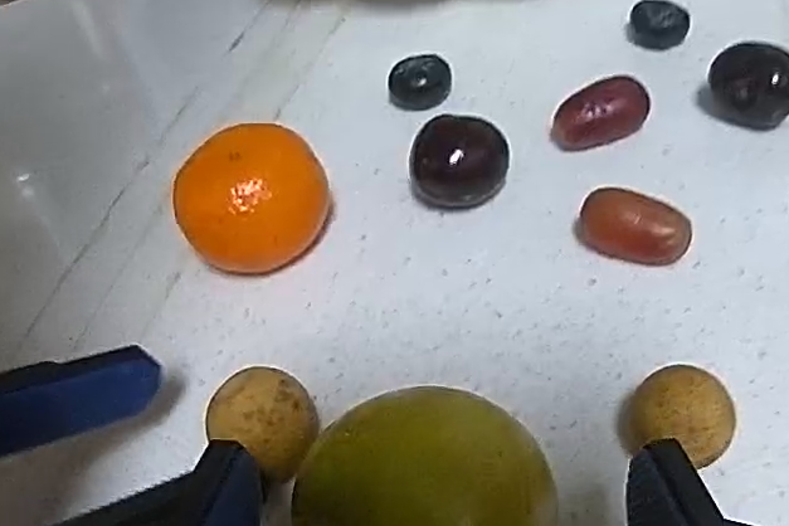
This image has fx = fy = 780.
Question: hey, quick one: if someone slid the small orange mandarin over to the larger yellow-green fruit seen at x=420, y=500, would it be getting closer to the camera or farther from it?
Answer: closer

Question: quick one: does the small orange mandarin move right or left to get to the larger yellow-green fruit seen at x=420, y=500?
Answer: right

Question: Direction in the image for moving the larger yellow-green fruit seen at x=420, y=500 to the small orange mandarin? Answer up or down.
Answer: up

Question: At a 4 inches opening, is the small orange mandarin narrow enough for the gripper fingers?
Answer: Yes

